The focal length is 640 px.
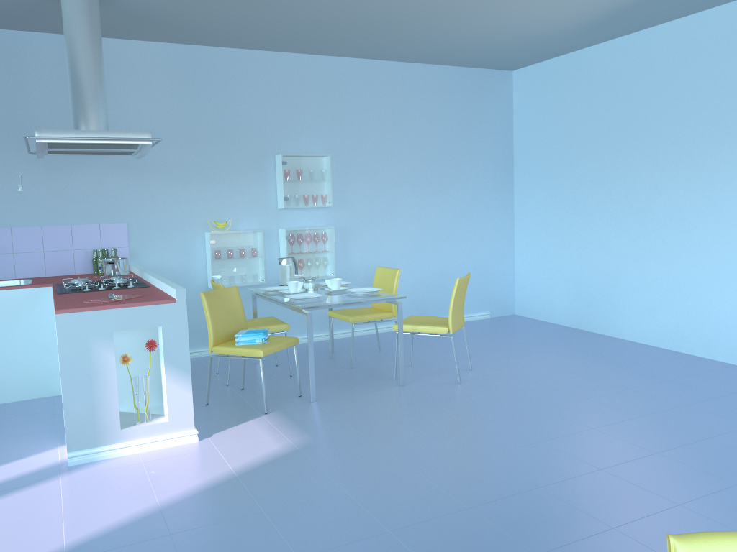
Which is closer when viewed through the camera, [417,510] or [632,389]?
[417,510]

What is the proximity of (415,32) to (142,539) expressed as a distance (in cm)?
401

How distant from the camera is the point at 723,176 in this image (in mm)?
4414

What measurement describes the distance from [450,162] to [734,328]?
114 inches

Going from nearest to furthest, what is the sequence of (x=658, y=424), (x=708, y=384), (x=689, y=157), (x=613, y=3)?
(x=658, y=424)
(x=708, y=384)
(x=613, y=3)
(x=689, y=157)

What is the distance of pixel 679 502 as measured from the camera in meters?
2.47

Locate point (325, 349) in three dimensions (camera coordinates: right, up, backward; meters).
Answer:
(-0.36, -0.62, -5.36)

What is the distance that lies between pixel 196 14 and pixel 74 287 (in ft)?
6.48

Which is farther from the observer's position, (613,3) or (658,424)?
(613,3)

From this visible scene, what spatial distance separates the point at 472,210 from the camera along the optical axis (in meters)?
6.37

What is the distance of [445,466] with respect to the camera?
2.88m

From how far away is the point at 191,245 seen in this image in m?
5.16

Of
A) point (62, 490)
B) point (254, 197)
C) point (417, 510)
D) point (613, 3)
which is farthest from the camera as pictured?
point (254, 197)

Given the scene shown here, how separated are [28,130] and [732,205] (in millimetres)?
4966

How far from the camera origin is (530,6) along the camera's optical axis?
14.2 feet

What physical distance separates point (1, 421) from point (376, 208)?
3.42 m

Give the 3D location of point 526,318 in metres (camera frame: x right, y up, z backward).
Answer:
(1.60, -0.43, -6.46)

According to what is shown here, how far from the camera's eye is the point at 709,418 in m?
3.39

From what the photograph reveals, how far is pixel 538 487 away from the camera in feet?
8.66

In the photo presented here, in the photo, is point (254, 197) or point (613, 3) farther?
point (254, 197)

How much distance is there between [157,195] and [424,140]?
2.51m

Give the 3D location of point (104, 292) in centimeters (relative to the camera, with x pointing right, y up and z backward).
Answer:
(-148, -9, -358)

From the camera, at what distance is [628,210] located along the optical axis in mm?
5211
